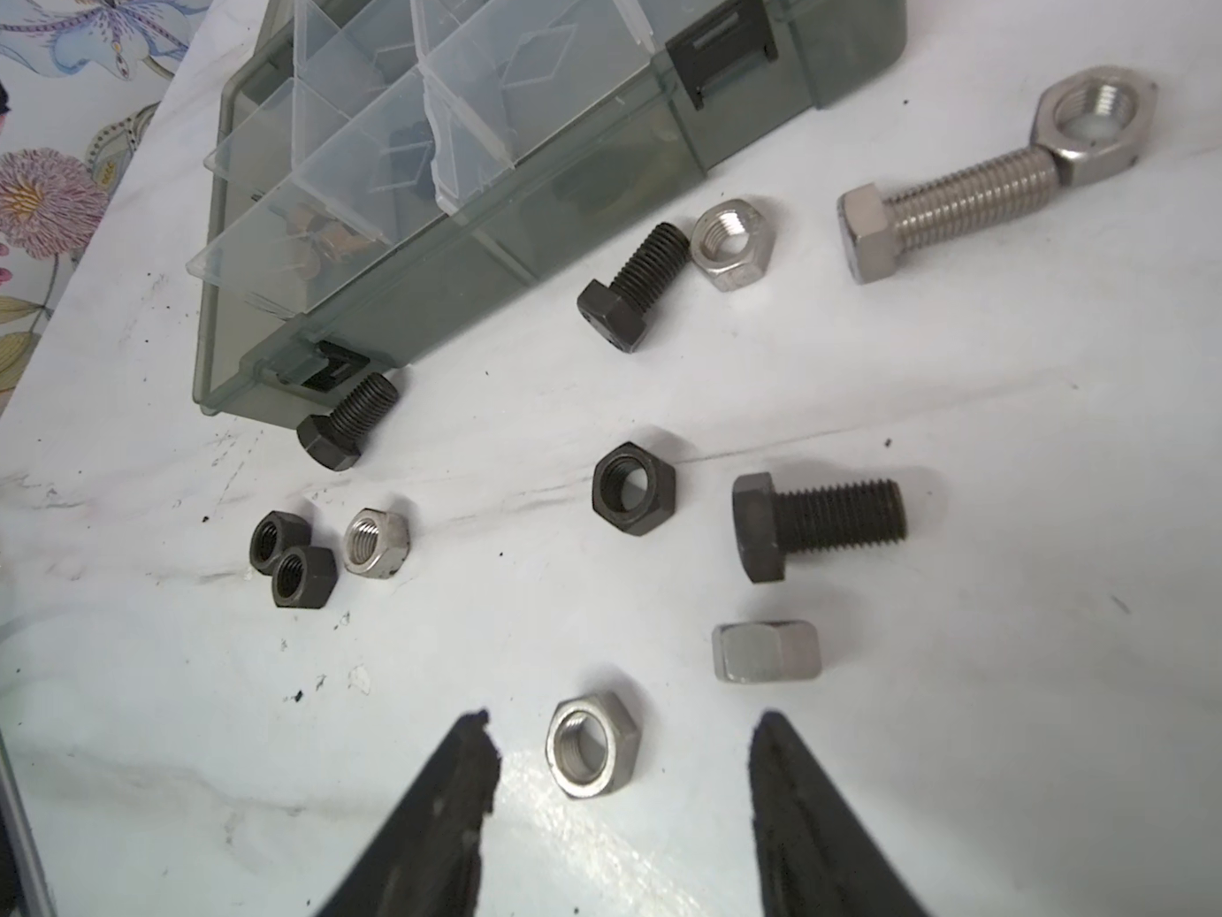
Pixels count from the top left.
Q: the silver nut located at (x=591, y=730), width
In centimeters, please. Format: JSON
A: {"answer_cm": 2.8}
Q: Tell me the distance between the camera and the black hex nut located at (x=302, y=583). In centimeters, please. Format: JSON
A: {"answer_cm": 23.8}
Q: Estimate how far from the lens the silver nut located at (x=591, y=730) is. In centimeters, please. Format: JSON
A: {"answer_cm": 17.6}
